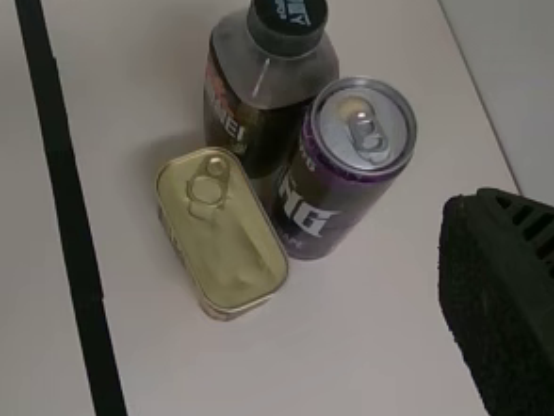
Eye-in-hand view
- how much further is the spot at (492,130) than the spot at (189,287) from the cam
- 0.078 m
- What depth does the camera see the spot at (470,108) at?
- 0.560 m
- Please report the distance between the lens and the spot at (95,192).
- 0.490 m
- what is distance of the spot at (70,49) to the camera
- 0.521 m
- Under 0.6 m from the camera, the spot at (100,368)? Return a boolean.
- true
- How far are the spot at (95,192) and the spot at (100,368) from each other?
- 0.114 m
- Please report the distance between the lens and the spot at (272,168).
- 0.474 m
